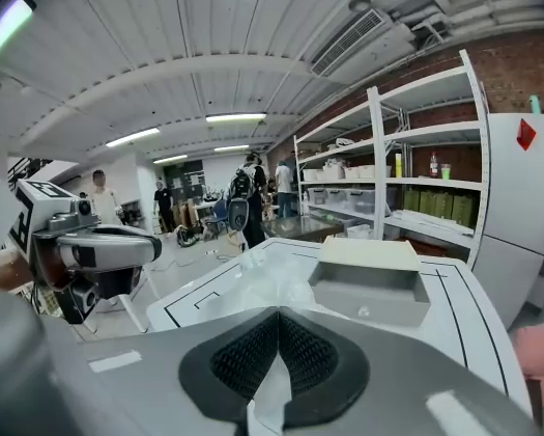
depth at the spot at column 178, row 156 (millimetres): 5080
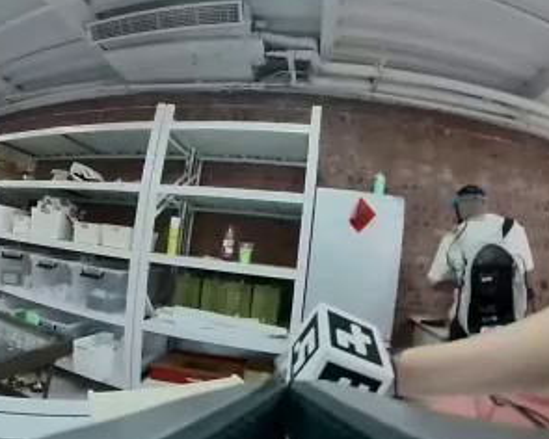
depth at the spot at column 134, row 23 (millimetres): 1800
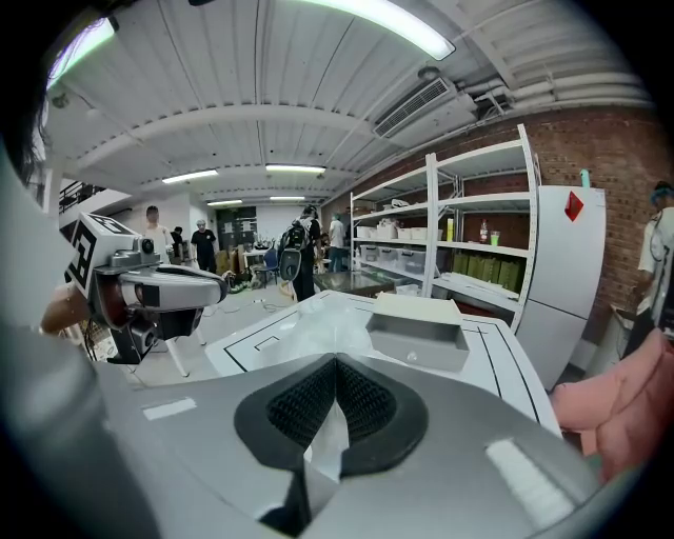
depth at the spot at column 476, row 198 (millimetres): 1070
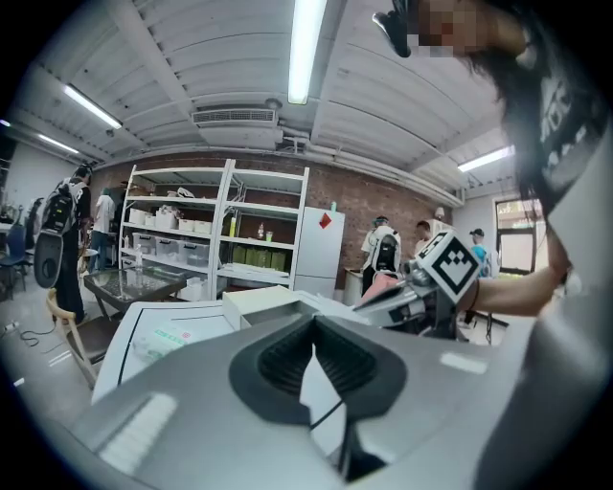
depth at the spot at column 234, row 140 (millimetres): 1913
